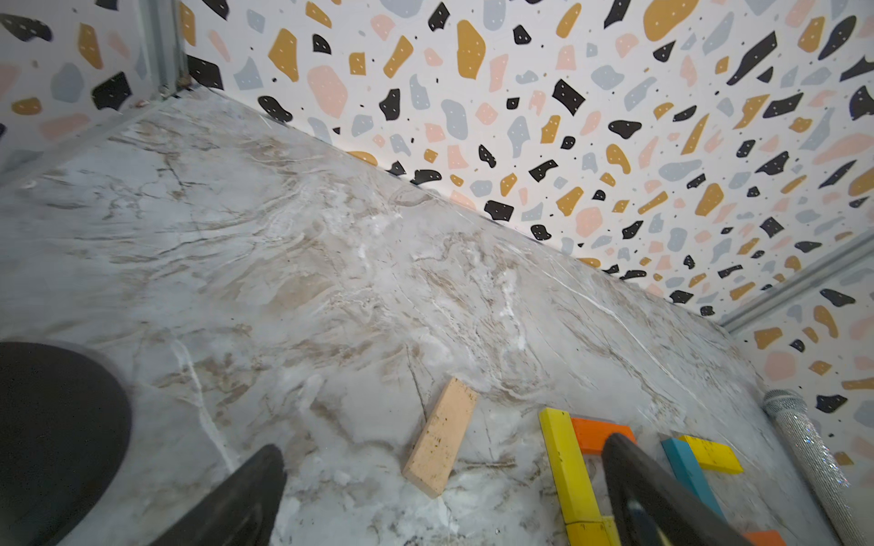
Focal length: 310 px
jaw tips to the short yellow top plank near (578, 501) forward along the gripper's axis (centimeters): 9.0
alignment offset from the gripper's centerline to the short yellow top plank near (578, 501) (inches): 4.9 right, 7.1 down
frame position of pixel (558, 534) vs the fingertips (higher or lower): lower
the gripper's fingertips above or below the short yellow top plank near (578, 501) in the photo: above
